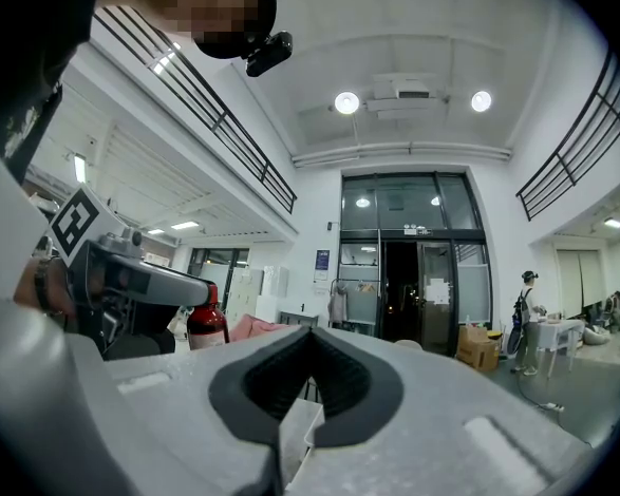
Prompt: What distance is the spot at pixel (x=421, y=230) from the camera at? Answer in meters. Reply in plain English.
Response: The camera sees the spot at pixel (x=421, y=230) at a depth of 3.25 m.

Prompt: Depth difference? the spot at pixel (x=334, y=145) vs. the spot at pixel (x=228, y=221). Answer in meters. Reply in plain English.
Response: Behind the spot at pixel (x=228, y=221), at a greater camera distance, sits the spot at pixel (x=334, y=145), by 0.76 m.

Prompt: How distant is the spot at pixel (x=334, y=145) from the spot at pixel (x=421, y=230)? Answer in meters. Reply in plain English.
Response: Going straight from the spot at pixel (x=421, y=230) to the spot at pixel (x=334, y=145) covers 3.58 m.

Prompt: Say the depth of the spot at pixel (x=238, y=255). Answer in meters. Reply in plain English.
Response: The camera is separated from the spot at pixel (x=238, y=255) by 4.87 m.

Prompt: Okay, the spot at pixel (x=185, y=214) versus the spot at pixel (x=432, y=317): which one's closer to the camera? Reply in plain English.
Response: Of the spot at pixel (x=185, y=214) and the spot at pixel (x=432, y=317), the one in front from the camera's view is the spot at pixel (x=432, y=317).

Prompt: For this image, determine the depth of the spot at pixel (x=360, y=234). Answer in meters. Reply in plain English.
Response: The range from the camera to the spot at pixel (x=360, y=234) is 3.72 m.

